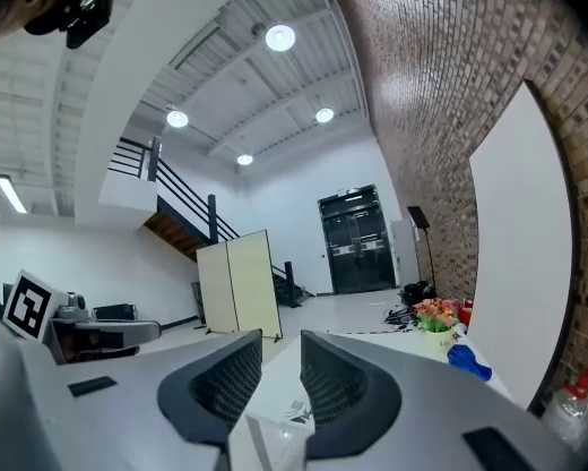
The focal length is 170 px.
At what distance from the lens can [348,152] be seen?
556.8cm

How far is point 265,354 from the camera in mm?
1972

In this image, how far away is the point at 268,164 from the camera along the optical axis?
6.743 meters

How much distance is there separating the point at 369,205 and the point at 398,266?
2.147 m

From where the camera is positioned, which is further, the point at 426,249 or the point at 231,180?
the point at 231,180

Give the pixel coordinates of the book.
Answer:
[299, 413]

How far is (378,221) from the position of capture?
507.3cm

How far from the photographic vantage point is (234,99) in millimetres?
4105

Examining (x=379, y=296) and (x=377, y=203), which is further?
(x=377, y=203)

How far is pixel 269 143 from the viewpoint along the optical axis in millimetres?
6336

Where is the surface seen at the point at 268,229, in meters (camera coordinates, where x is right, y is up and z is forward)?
(-0.970, 0.246, 6.473)

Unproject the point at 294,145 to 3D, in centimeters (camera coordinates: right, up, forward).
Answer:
(5.8, 345.6, 622.5)

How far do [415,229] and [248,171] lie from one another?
6.475m

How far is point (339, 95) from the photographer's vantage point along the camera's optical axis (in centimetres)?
461.9

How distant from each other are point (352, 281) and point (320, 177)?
3673 millimetres

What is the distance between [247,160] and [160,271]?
4371mm

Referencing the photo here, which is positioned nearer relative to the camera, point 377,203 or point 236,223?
point 377,203

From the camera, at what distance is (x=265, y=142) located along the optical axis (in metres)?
6.222
